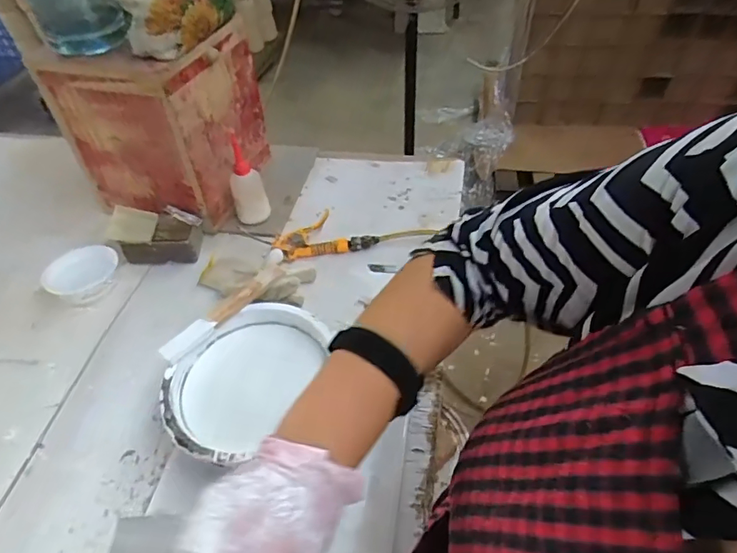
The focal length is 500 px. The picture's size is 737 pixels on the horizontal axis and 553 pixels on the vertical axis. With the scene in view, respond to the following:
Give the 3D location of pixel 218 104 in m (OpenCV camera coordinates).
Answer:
(-0.260, -0.298, 0.865)

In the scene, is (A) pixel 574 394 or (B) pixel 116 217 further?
(B) pixel 116 217

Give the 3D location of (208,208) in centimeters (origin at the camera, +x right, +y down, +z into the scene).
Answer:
(-28.7, -12.2, 89.5)

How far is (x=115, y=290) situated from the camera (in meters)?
0.848

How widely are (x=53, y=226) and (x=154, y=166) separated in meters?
0.296

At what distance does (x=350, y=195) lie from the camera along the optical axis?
100.4 cm

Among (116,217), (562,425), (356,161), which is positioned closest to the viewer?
(562,425)

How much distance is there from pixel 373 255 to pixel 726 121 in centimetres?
65.4

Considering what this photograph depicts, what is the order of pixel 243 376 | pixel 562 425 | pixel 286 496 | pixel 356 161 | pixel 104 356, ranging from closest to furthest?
pixel 562 425, pixel 286 496, pixel 243 376, pixel 104 356, pixel 356 161

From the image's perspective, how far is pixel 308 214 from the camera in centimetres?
96.2

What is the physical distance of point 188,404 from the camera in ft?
2.142

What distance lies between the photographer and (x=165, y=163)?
84.1cm

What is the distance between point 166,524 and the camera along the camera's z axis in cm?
33.9

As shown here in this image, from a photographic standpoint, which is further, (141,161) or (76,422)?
(141,161)

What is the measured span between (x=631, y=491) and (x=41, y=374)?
0.803 metres

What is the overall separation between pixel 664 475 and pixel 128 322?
77.3 cm

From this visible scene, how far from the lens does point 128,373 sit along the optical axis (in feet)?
2.450

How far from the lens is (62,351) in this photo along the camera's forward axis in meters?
0.766

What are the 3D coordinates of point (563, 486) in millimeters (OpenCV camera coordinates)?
(93, 99, 236)

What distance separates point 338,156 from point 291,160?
10.4 cm

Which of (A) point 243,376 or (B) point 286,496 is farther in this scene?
(A) point 243,376

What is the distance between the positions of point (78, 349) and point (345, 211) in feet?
1.648

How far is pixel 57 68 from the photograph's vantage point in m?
0.770
